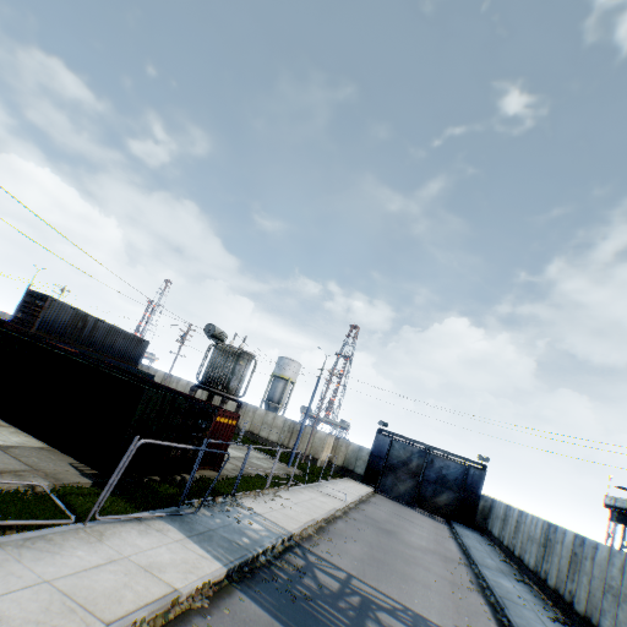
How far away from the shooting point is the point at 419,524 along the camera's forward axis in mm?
28733

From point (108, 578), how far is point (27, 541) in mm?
1686

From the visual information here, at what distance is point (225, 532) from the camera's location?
1119cm

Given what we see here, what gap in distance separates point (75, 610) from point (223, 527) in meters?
6.44

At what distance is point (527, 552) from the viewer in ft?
77.7

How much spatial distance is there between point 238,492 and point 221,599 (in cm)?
896

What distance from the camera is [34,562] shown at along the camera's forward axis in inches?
245

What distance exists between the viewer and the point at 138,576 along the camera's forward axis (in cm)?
708

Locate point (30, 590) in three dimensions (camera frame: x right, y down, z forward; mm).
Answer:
(-4298, 4210, 5521)

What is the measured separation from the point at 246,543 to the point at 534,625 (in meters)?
11.1

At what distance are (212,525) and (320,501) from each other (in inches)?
466

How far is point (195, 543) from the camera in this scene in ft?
31.4

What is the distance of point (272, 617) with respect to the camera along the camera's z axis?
310 inches

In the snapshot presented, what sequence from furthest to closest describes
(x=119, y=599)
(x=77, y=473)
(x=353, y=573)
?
(x=353, y=573) → (x=77, y=473) → (x=119, y=599)

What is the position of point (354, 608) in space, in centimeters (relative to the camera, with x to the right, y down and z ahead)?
(103, 768, 993)

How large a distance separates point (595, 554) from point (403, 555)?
24.5ft

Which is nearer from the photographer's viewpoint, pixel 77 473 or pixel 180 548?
pixel 180 548

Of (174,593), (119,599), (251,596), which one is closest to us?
(119,599)

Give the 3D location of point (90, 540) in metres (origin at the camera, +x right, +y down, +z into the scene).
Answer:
(-4.64, 4.72, 7.66)

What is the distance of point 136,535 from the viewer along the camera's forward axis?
8703mm

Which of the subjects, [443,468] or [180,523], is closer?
[180,523]

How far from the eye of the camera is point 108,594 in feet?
20.2

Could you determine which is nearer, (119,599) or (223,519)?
(119,599)
